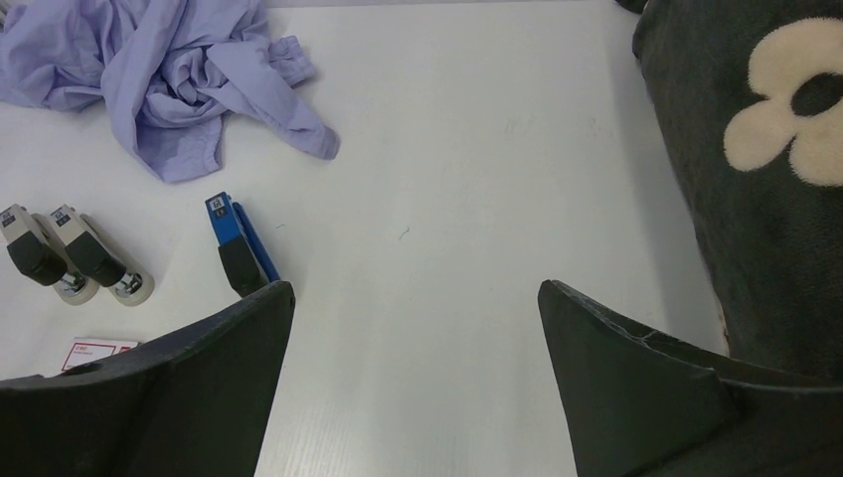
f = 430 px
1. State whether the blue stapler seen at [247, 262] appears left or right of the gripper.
left
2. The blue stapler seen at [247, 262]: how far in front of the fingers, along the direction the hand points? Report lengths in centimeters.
14.2 centimeters
